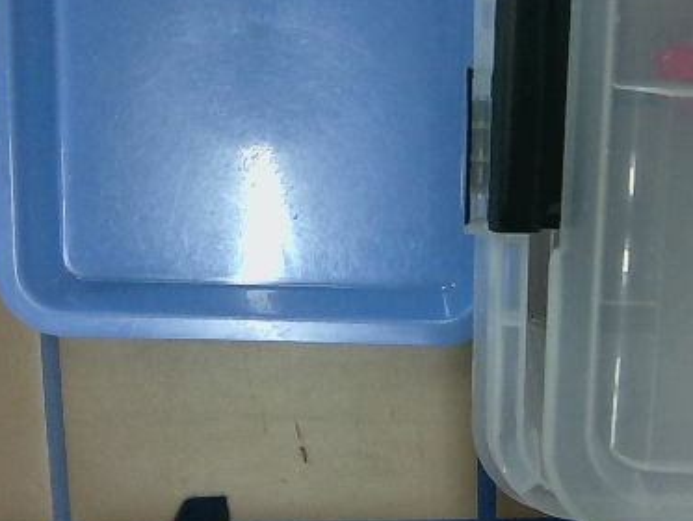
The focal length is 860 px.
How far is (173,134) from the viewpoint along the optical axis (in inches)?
18.13

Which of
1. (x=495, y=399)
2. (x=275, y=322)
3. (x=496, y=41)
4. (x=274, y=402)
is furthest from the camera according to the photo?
(x=274, y=402)

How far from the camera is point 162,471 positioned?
501 mm

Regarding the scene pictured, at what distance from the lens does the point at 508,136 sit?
10.55 inches

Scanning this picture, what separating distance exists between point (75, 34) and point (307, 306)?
0.186 m

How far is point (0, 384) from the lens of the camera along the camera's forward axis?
1.639 feet

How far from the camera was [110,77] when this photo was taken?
1.501ft

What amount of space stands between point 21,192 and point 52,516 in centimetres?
18.8

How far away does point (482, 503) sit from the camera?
486 mm

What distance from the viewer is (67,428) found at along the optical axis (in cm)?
50.1

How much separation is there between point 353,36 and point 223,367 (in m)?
0.192

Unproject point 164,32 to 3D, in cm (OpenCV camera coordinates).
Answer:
(-9.4, -11.8, 45.0)

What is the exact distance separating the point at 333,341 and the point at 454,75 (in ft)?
0.497

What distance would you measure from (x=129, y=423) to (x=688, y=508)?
0.302m

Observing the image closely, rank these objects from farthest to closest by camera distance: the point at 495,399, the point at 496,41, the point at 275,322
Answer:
1. the point at 275,322
2. the point at 495,399
3. the point at 496,41

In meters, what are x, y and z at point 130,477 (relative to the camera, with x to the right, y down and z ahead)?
(-0.118, 0.119, 0.503)

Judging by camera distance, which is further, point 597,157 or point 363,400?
point 363,400

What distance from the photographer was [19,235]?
451 millimetres

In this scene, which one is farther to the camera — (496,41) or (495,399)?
(495,399)

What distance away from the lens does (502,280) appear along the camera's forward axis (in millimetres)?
292

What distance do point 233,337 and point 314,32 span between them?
0.534ft

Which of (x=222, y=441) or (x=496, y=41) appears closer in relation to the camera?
(x=496, y=41)

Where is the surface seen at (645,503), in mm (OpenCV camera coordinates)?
(112, 91, 322)
